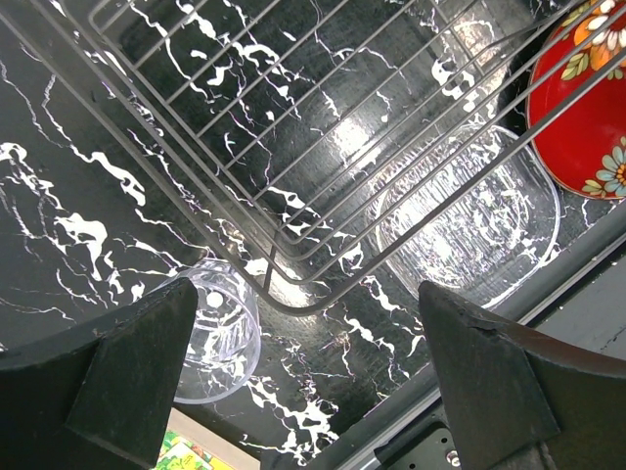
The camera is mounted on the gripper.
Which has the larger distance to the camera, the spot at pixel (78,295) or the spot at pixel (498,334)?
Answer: The spot at pixel (78,295)
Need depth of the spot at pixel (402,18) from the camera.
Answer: 11.4 in
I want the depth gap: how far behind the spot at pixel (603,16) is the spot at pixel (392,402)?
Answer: 2.9 in
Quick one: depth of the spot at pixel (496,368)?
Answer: 3.5 in
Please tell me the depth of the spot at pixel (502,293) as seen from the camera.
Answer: 13.5 in
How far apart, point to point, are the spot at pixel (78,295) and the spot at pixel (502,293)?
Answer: 14.4 in
